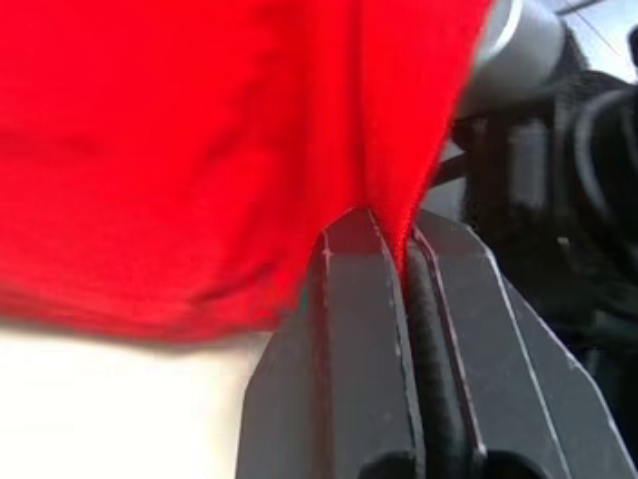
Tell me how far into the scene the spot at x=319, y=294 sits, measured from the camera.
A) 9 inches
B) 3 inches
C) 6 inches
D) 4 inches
B
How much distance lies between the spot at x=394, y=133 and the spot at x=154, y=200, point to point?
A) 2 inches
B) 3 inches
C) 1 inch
B
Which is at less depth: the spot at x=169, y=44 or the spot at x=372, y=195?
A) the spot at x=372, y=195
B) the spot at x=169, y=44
A
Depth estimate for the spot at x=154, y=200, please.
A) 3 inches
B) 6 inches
B
